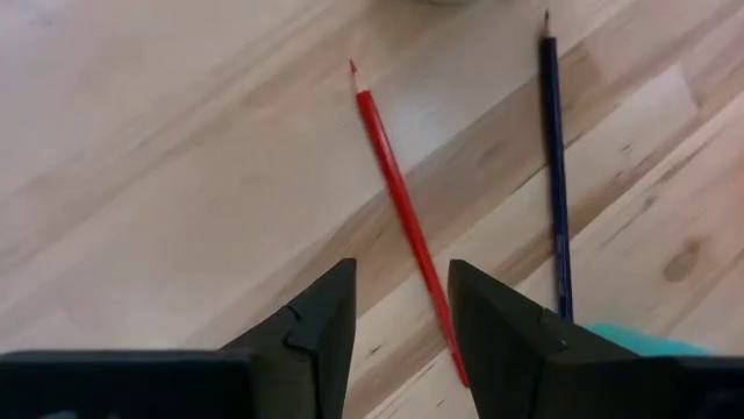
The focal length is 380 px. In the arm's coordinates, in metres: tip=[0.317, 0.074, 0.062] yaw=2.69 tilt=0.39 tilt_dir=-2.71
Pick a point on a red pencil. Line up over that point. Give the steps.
Red pencil: pixel (406, 215)
Where the gripper would land: (357, 244)
Error right in the picture ≈ 0.024 m
Error up in the picture ≈ 0.014 m
Picture right, in the arm's axes = (cos(yaw), sin(yaw)) = (cos(2.69), sin(2.69)) = (-0.900, 0.436)
Picture up, in the arm's axes = (-sin(yaw), cos(yaw)) = (-0.436, -0.900)
Move = error right × picture right + error up × picture up = 0.024 × (-0.900, 0.436) + 0.014 × (-0.436, -0.900) = (-0.028, -0.002) m
Target = tip + move = (0.317, 0.074) + (-0.028, -0.002) = (0.289, 0.072) m
Distance to move = √((-0.028)² + (-0.002)²) = 0.028 m
Lined up before the move (within 0.02 m)? 0.028 ≥ 0.02, so no
